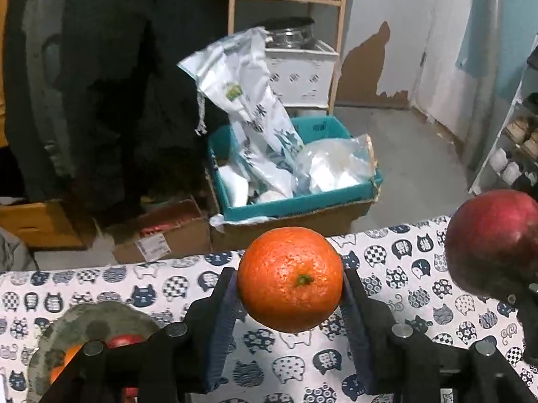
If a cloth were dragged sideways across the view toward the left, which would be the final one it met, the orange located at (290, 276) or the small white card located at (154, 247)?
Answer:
the small white card
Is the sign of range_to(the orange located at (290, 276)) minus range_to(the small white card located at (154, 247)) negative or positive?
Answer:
negative
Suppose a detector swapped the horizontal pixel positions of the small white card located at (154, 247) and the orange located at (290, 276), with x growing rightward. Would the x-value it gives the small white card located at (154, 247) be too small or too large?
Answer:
too large
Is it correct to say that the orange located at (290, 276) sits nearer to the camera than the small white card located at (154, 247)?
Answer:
yes
